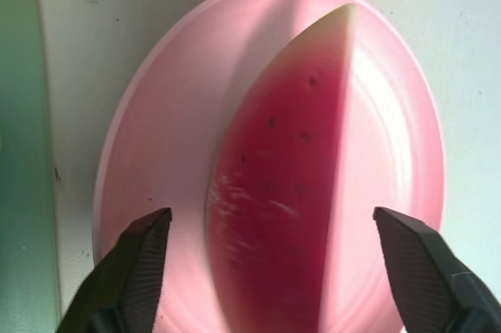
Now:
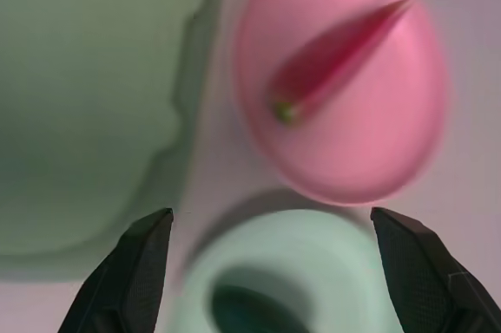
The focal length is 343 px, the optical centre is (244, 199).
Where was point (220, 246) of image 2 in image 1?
out of view
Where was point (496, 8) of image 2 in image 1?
[489, 11]
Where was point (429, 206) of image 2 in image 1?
hidden
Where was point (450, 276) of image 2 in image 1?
on the gripper
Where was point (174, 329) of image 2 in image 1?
out of view
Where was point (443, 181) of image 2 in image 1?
hidden
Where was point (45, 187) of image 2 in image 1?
out of view
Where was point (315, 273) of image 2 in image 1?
out of view
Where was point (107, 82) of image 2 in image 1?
out of view
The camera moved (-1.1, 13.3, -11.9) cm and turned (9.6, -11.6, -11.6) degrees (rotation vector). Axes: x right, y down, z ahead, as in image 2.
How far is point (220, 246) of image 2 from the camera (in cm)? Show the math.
Same point in image 1: out of view, so can't triangulate
Estimated depth ≈ 25.7 cm
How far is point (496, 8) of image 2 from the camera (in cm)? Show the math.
Same point in image 1: (489, 11)
Lens distortion: small
With the camera's turn undone = (489, 11) rotated by (-9.6, 11.6, 11.6) degrees = (623, 116)
Disparity in x = 623 − 496 = 127 px
Pixels from centre = 623 − 244 = 379 px
Depth = (focal length × move right − pixels from centre × move ahead) ÷ disparity = (343 × (-1.1) − 379 × (-11.9)) ÷ 127 = (-377.3 − (-4510.1)) ÷ 127 = 4132.8 ÷ 127 = 32.5 cm
